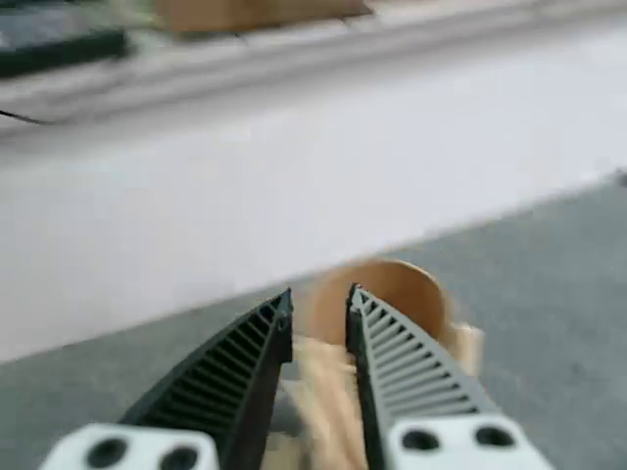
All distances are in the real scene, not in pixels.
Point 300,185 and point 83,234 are 8.8 in apart.
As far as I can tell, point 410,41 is 16.6 in from the camera.
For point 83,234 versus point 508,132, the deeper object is point 508,132.
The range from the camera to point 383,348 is 3.9 in.
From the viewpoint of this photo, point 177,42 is 15.0 in away.
